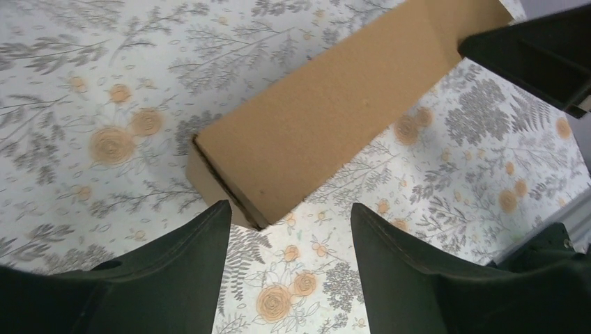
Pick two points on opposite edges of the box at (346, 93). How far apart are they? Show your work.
True size ≈ 6.0 cm
Opposite edges: (319, 55), (376, 135)
Size in the image = √((376 - 319)² + (135 - 55)²) = 98 px
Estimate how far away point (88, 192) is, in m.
0.286
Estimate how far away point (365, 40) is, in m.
0.194
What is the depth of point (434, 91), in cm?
45.6
